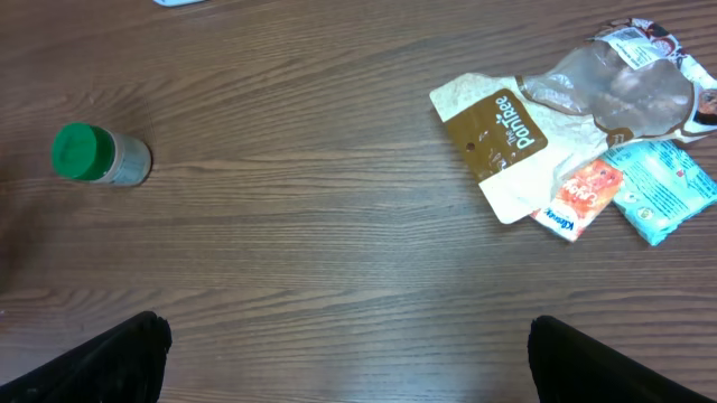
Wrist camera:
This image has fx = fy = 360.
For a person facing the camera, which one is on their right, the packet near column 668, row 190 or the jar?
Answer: the jar
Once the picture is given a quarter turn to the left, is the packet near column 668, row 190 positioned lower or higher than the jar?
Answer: higher
